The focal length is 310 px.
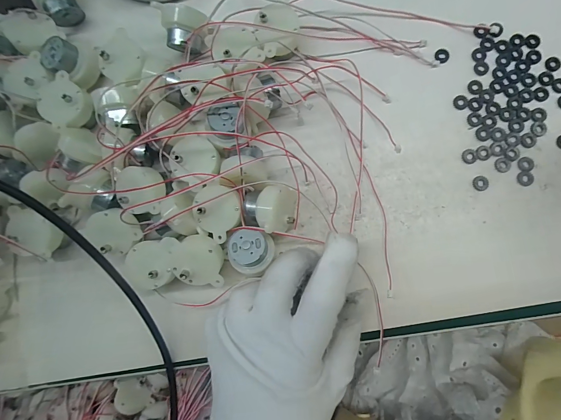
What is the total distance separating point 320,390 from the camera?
0.179 metres

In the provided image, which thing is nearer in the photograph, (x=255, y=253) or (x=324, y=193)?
(x=255, y=253)

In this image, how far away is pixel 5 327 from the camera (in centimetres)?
25.7

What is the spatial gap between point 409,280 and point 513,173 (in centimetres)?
10.6

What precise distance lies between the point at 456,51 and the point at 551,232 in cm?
14.7

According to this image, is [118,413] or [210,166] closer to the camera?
[210,166]

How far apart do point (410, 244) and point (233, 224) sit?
12.4 cm

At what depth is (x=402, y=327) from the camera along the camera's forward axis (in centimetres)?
21.2

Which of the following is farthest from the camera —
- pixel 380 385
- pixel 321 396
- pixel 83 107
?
pixel 380 385

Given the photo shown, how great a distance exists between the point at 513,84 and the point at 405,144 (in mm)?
89

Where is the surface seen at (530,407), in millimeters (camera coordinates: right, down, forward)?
(157, 124, 181)

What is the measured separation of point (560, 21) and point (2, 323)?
1.538 feet

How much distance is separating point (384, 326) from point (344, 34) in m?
0.210

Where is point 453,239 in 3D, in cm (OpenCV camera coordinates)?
(12.2, 2.1, 20.9)

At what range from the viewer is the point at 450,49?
0.728ft

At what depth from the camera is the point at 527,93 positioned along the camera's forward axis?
0.685ft

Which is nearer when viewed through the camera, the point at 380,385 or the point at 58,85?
the point at 58,85

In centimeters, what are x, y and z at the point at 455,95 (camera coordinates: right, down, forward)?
(12.9, -8.5, 21.9)

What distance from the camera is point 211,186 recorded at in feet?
0.708

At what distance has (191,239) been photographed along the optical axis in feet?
0.704

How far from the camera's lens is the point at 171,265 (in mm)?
215

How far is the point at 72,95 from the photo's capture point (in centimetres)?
24.0

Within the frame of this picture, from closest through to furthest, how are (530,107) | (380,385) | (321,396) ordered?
(321,396)
(530,107)
(380,385)
